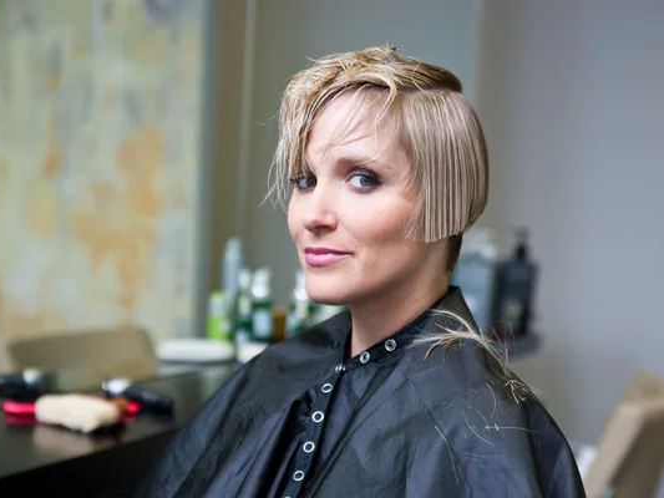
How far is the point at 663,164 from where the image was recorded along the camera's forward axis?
4585mm

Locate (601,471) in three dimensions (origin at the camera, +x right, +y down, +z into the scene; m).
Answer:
(0.64, 0.53, 2.02)

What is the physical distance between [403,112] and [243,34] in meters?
2.52

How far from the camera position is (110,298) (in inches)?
141

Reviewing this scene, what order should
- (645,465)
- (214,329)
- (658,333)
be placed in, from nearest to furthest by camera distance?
(645,465) < (214,329) < (658,333)

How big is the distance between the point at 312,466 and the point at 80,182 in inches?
101

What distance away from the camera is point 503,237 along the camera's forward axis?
5045mm

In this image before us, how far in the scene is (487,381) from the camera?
45.9 inches

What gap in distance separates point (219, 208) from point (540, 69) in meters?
2.30

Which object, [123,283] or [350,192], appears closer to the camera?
[350,192]

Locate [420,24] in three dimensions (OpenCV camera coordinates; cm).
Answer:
(41, -103, 392)

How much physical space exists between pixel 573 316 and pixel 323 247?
3.86 m

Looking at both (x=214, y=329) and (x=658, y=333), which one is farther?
(x=658, y=333)

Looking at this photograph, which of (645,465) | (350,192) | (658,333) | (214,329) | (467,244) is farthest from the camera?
(658,333)

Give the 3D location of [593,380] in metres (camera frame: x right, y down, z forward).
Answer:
(1.48, 0.74, 4.84)

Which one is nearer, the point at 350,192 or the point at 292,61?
the point at 350,192

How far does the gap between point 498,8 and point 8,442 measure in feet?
13.6

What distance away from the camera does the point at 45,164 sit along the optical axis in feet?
11.3

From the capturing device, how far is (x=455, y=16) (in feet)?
14.3

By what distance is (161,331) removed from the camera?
358 centimetres

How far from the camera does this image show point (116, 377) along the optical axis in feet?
7.73

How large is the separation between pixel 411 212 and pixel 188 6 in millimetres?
2541

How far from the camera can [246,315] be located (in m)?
3.12
